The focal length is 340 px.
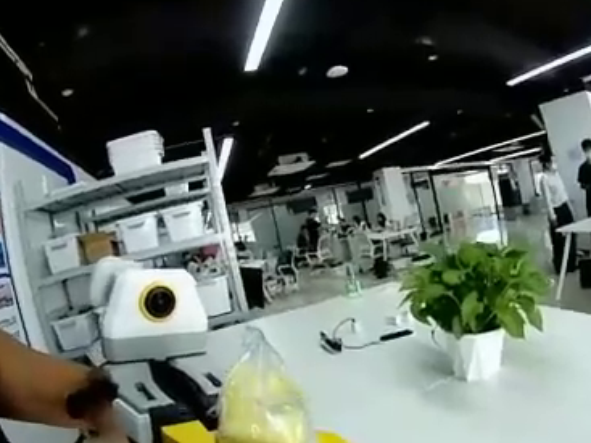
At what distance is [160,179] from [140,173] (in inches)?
11.03

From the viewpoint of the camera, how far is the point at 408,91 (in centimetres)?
379.2

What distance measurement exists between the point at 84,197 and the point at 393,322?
2301 mm

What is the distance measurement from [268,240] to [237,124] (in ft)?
6.677

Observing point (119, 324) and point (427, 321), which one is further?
point (427, 321)

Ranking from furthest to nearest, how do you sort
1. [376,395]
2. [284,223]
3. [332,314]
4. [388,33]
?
[284,223] → [388,33] → [332,314] → [376,395]

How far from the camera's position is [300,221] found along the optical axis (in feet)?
18.241

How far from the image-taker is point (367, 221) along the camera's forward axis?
5.715 m

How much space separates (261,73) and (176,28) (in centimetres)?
107.6

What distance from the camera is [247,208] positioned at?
5.388 m

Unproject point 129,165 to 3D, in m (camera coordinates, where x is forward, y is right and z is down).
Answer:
(2.319, -1.222, -0.464)

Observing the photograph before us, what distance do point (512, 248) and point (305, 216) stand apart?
495.3 centimetres

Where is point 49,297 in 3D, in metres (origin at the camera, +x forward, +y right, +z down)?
(1.956, -1.789, 0.481)

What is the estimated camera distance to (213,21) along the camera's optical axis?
7.080 ft

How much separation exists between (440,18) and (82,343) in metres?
3.754

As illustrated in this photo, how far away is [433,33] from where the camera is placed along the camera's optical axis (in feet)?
8.445

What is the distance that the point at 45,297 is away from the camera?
1.900 m

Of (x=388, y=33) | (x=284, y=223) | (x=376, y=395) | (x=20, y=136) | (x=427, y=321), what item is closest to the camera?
(x=376, y=395)

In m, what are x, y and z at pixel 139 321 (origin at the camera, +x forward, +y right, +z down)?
(0.201, -0.103, 0.064)

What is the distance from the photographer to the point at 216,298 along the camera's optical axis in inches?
80.41

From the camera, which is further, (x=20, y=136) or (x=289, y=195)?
(x=289, y=195)

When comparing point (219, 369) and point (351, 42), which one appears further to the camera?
point (351, 42)

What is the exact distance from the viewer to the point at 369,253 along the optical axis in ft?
18.211
